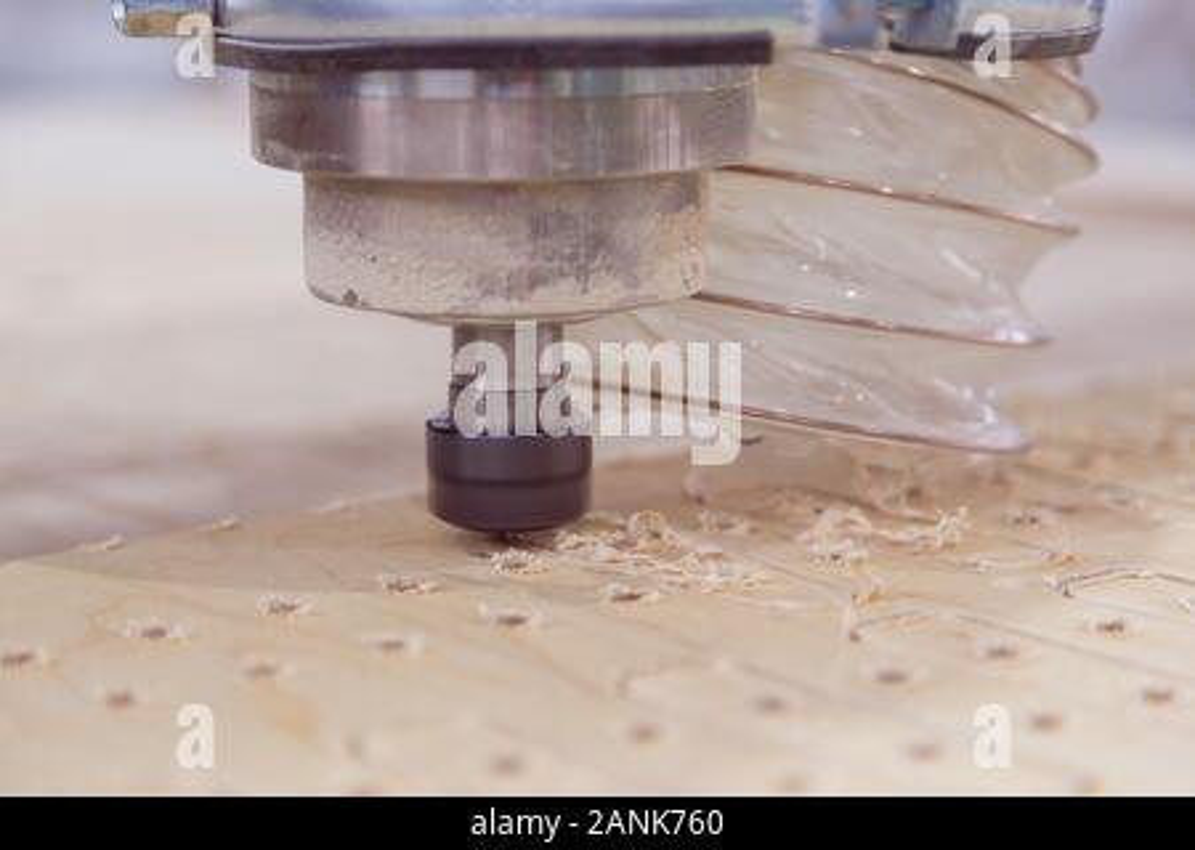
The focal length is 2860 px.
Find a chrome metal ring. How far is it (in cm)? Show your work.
Pixel: (505, 126)
Endpoints: (256, 126), (750, 120)
Size in pixels = sqrt((750 - 256)**2 + (126 - 120)**2) = 494 px
True size ~ 11.4 cm
Distance from the camera = focal length * true size / size in pixels = 2860 * 11.4 / 494 = 66.0 cm
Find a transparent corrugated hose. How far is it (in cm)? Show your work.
Pixel: (885, 243)
Endpoints: (747, 413), (1055, 62)
Size in pixels = sqrt((1055 - 747)**2 + (413 - 62)**2) = 467 px
True size ~ 12.6 cm
Distance from the camera = focal length * true size / size in pixels = 2860 * 12.6 / 467 = 77.2 cm
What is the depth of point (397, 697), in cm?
63.9
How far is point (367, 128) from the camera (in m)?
0.663
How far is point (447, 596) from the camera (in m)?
0.705
